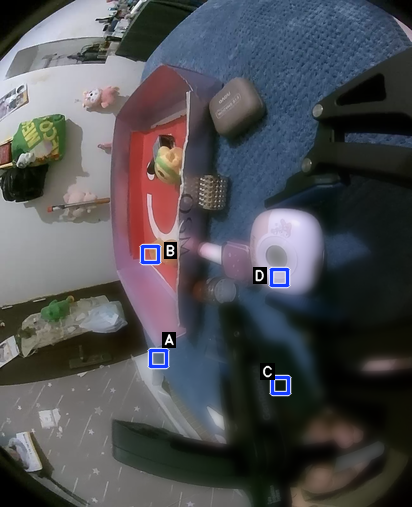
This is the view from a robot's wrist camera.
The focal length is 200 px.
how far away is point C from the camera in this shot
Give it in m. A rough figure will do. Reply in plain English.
The z-distance from the camera to point C is 0.16 m.
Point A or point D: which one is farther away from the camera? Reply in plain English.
Seen from the camera, of point A and point D the further one is point A.
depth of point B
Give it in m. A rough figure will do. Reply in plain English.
The distance between the camera and point B comes out to 0.31 m.
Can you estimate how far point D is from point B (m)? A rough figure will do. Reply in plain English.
Point D lies at a distance from point B of about 0.25 m.
